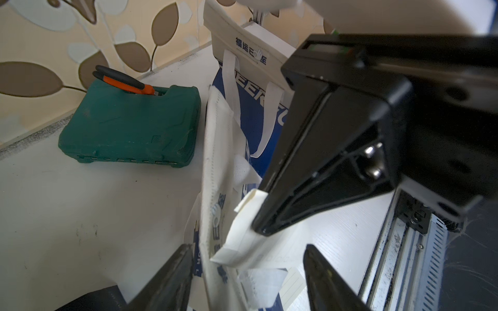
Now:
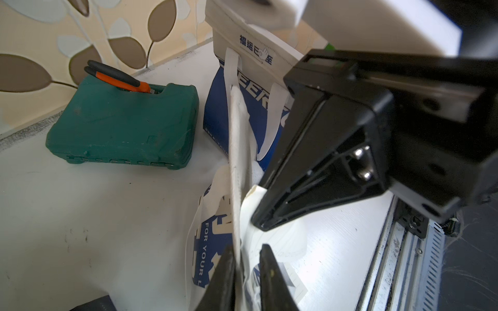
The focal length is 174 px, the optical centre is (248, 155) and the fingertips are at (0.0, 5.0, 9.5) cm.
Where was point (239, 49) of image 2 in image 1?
[236, 51]
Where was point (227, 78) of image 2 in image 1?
[225, 79]
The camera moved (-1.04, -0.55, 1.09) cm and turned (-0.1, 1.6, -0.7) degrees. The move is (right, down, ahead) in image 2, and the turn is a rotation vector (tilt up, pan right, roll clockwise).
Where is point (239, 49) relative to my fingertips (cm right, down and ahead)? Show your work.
In image 1: (236, 51)
Lens distortion: small
Without the rotation = (236, 51) rotated by (0.1, -1.6, 0.7) degrees = (232, 50)
Shift in x = 232 - 239 = -7 px, too small to triangulate
Depth by eye ≈ 22.6 cm
Right of the camera ≈ -1.2 cm
Down from the camera ≈ -12.8 cm
From the fingertips = (right, down, depth) - fingertips = (-1.2, -12.8, 22.6) - (0.0, 5.0, 9.5) = (-1.2, -17.8, 13.1) cm
Between the fingers? no
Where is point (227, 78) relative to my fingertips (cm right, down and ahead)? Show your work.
In image 1: (225, 79)
Lens distortion: small
Without the rotation = (225, 79) rotated by (0.1, -1.6, 0.7) degrees = (221, 78)
Shift in x = 221 - 227 = -6 px, too small to triangulate
Depth by eye ≈ 26.6 cm
Right of the camera ≈ -3.2 cm
Down from the camera ≈ -10.9 cm
From the fingertips = (right, down, depth) - fingertips = (-3.2, -10.9, 26.6) - (0.0, 5.0, 9.5) = (-3.2, -15.9, 17.1) cm
Between the fingers? no
